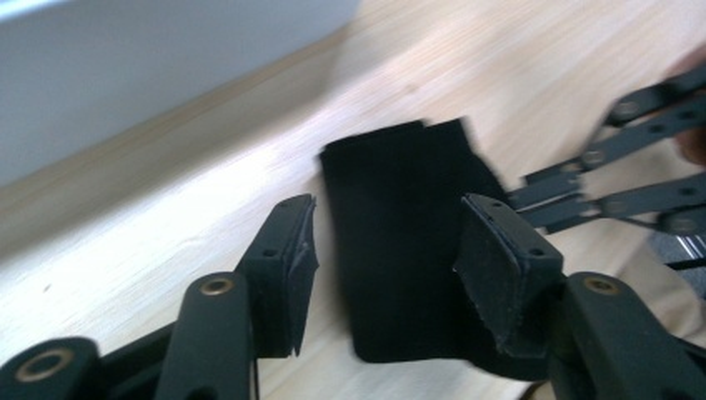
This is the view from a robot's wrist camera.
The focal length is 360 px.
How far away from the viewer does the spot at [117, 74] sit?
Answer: Approx. 4.0 inches.
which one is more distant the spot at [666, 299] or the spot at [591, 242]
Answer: The spot at [666, 299].
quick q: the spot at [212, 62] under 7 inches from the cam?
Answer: Yep.
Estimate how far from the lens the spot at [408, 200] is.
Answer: Approx. 6.3 inches.
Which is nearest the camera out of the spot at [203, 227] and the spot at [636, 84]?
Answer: The spot at [203, 227].
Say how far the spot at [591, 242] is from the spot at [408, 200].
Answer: Approx. 4.8 inches.
